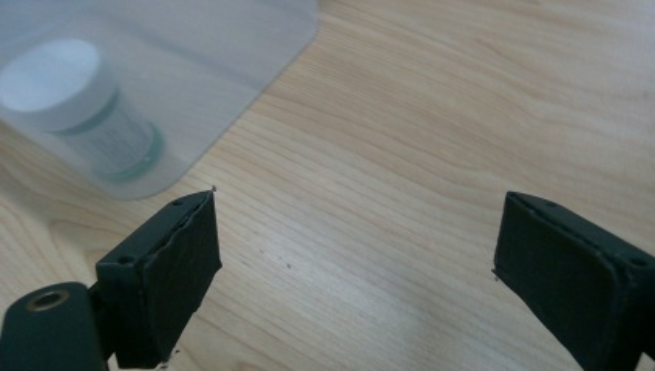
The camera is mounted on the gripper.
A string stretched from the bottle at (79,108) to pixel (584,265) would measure 16.6 centimetres.
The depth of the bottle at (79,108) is 12.8 centimetres.
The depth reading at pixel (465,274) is 14.0 centimetres.
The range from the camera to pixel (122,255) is 6.3 centimetres.
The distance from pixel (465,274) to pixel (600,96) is 13.6 centimetres.
